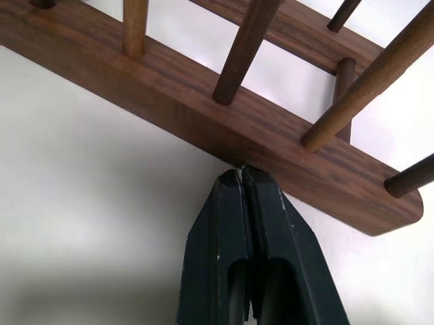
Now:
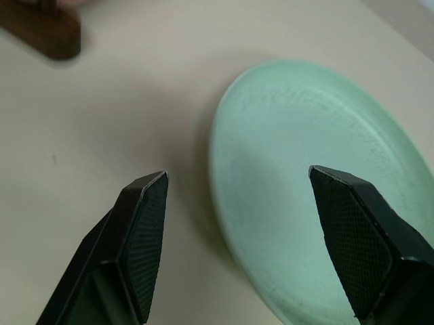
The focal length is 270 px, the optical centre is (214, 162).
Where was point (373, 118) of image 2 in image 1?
out of view
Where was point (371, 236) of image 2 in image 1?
on the gripper
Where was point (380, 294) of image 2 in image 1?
on the gripper
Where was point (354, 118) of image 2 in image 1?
out of view
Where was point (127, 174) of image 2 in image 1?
out of view
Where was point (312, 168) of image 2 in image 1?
on the gripper
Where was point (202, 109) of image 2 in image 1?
out of view
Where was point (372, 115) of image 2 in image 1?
out of view
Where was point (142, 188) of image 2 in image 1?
on the gripper
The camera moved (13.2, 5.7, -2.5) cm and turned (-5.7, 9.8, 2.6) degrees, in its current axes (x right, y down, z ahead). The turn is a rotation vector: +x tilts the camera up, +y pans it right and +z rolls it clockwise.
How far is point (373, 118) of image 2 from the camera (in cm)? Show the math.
Same point in image 1: out of view, so can't triangulate
Depth by eye ≈ 24.5 cm
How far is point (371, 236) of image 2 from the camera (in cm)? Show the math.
Same point in image 1: it moves with the camera, so can't triangulate
Depth by eye ≈ 6.5 cm
